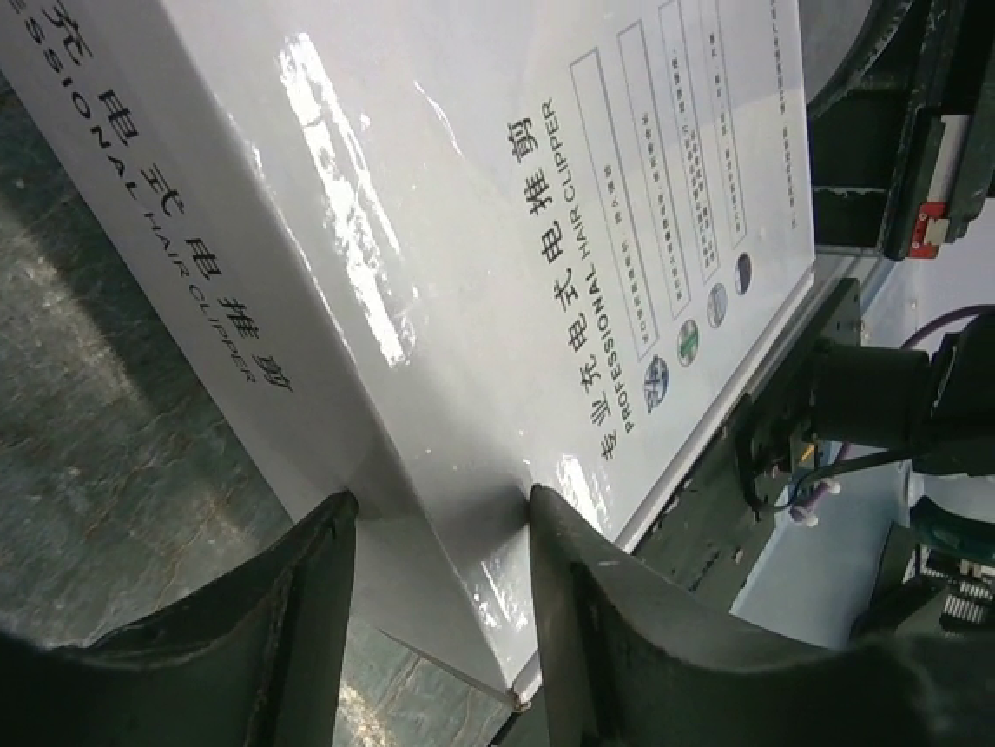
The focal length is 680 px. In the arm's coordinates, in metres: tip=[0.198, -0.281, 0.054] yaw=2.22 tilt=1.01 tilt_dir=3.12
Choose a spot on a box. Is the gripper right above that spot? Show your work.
Box: pixel (467, 252)
Where the gripper would land: (441, 505)
Gap right in the picture ~ -0.008 m, after correcting for the viewing angle (in raw pixels, the point is right of the landing spot)
Gap up in the picture ~ 0.052 m
Picture right, in the arm's axes = (cos(yaw), sin(yaw)) = (cos(2.22), sin(2.22)) = (-0.605, 0.797)
Picture up, in the arm's axes = (-sin(yaw), cos(yaw)) = (-0.797, -0.605)
Move = gap right * picture right + gap up * picture up = -0.008 * (-0.605, 0.797) + 0.052 * (-0.797, -0.605) = (-0.037, -0.038) m
Target = tip + move = (0.198, -0.281) + (-0.037, -0.038) = (0.161, -0.319) m
Length of the move = sqrt((-0.037)**2 + (-0.038)**2) = 0.053 m
Lined up (within 0.02 m)? 0.053 >= 0.02, so no
